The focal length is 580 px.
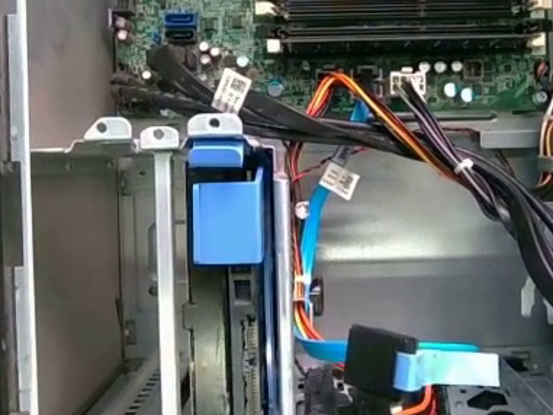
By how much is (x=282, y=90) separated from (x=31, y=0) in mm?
138

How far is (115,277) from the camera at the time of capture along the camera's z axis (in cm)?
33.1

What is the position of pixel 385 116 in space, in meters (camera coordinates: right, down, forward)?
(0.052, -0.043, 0.269)

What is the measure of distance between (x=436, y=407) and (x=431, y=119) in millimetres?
136

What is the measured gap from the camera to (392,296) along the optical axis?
34.3 centimetres

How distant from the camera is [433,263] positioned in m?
0.34

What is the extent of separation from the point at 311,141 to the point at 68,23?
122 mm

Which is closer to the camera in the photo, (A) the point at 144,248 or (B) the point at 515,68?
(B) the point at 515,68

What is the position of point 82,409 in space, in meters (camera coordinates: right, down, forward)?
(-0.087, 0.090, 0.268)

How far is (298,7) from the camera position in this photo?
0.31 m

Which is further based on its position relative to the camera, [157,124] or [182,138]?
[157,124]

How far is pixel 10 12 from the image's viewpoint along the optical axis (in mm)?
172

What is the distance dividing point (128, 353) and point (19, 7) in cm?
22.6

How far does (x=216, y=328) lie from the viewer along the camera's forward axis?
0.19 m

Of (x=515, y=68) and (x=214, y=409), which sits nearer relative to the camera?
(x=214, y=409)

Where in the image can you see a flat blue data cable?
[449,363]

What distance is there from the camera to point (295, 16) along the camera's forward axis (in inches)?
12.07

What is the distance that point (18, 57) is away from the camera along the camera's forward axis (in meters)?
0.17
